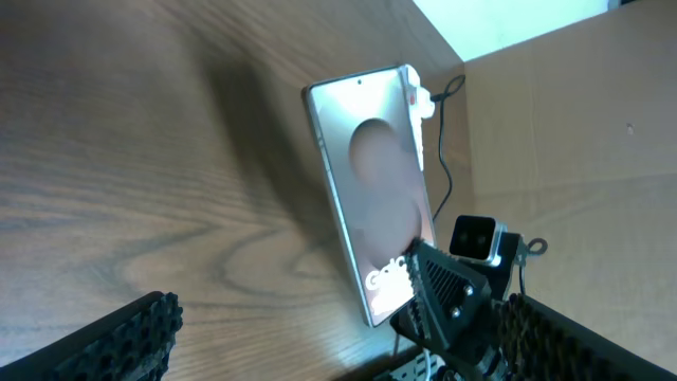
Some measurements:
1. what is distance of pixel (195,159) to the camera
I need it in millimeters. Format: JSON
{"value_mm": 322}
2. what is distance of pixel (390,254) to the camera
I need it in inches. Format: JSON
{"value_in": 9.3}
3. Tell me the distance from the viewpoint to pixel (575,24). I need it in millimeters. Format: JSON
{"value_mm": 876}
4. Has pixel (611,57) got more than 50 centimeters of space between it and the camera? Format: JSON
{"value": true}
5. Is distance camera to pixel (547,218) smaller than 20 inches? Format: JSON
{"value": false}
